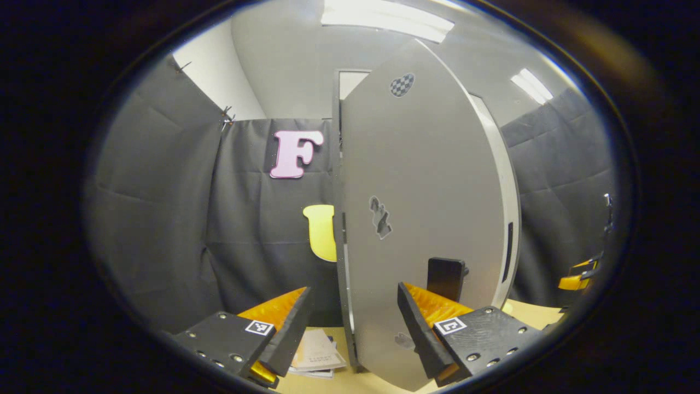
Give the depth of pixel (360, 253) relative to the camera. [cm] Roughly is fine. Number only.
26
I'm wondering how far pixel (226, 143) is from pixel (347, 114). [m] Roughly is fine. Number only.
0.82
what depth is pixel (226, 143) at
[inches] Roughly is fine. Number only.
30
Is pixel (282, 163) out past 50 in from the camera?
No
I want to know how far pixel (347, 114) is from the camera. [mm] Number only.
318
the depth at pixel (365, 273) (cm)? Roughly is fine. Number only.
25
